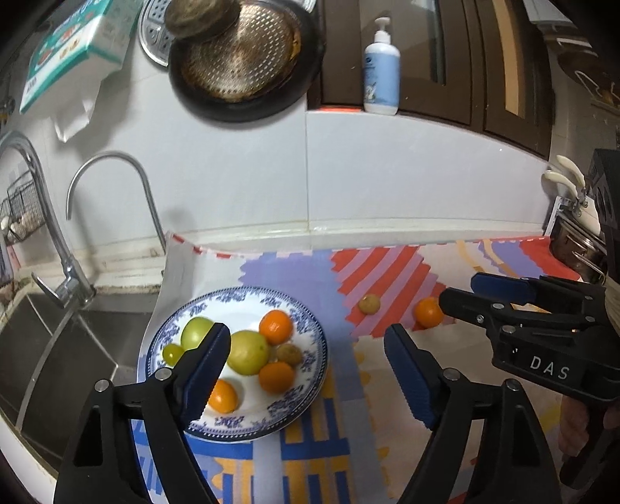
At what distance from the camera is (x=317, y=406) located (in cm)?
20.7

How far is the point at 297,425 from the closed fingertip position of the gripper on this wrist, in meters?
0.134

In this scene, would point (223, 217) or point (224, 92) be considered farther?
point (223, 217)

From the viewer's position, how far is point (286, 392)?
21.3 cm

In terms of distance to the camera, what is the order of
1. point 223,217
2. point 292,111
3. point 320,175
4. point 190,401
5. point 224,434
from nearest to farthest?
1. point 190,401
2. point 224,434
3. point 292,111
4. point 320,175
5. point 223,217

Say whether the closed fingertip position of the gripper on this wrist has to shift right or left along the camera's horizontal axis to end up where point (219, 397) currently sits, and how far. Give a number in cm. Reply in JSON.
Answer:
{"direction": "left", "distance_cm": 8.1}

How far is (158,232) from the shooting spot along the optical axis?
0.962 ft

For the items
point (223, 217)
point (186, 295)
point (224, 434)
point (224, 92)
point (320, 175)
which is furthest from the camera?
point (223, 217)

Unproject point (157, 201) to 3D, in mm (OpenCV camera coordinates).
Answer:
(-271, -113, 360)

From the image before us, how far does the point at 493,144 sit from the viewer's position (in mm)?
334

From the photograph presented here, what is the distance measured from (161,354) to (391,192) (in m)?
0.436

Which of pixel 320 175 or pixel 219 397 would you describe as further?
pixel 320 175

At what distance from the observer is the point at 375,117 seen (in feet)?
1.038

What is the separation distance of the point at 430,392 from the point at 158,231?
354 millimetres

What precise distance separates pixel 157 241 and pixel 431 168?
21.03 inches

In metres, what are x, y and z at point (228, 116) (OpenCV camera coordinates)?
(-0.114, -0.213, 0.283)

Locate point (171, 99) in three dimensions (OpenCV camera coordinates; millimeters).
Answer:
(-215, -260, 263)

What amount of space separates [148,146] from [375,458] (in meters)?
0.520

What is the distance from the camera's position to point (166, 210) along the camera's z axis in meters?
0.371

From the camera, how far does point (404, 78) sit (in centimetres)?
32.7

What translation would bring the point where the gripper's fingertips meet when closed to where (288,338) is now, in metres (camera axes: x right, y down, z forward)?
(-0.022, 0.055, 0.145)

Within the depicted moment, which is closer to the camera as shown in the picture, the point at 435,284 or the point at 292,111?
the point at 292,111

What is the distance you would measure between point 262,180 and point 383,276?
0.252 m

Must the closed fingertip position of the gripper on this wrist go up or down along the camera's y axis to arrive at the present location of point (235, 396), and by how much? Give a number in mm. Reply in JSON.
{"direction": "down", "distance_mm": 91}

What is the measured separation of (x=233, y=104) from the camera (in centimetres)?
26.3

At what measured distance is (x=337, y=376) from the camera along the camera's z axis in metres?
0.235

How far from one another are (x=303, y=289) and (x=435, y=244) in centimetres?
29.1
